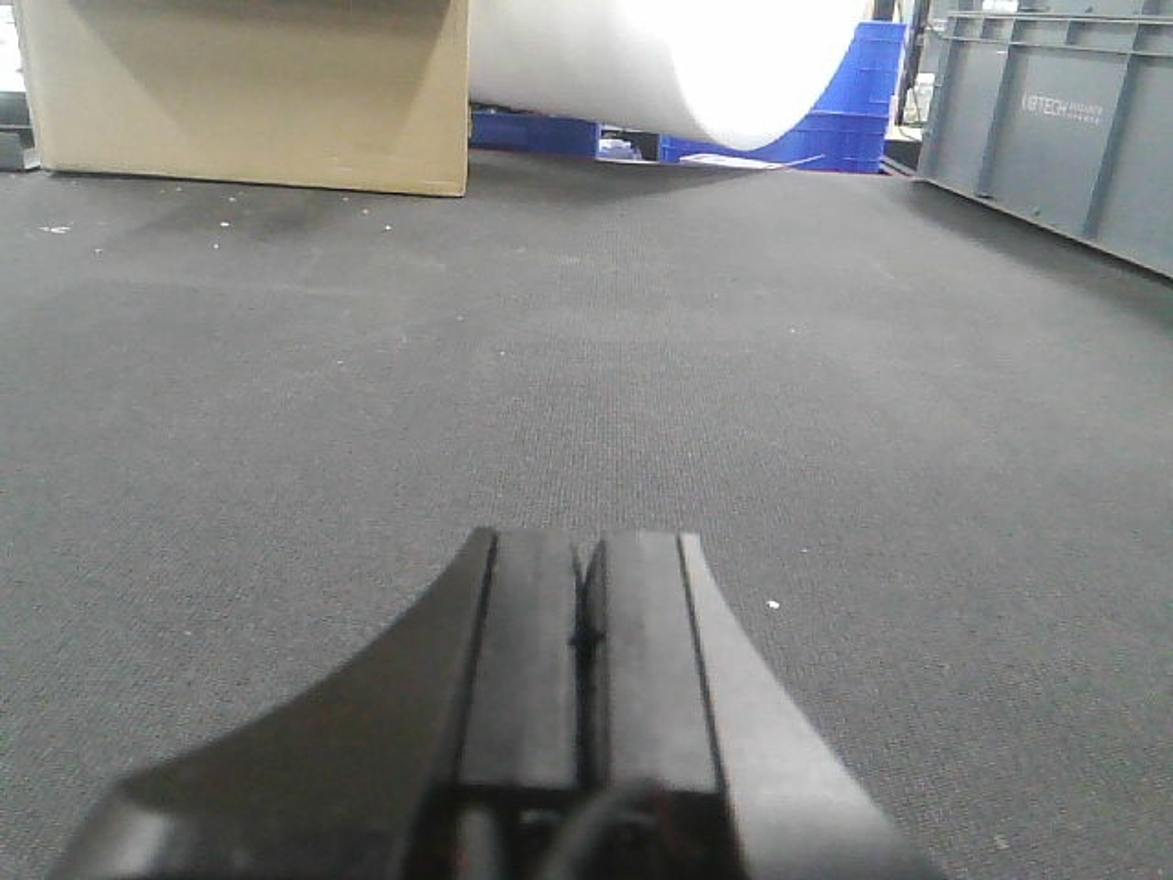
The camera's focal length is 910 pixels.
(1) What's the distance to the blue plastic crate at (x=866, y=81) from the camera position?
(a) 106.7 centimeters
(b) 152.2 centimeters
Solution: b
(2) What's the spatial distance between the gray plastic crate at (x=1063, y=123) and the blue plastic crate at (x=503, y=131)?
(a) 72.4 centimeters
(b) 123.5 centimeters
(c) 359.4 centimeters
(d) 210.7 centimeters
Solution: a
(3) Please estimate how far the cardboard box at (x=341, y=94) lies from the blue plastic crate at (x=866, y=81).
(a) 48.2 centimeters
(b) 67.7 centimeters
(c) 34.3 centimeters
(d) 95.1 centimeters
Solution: d
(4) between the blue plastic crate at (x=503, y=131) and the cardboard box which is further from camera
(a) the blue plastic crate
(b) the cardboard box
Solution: a
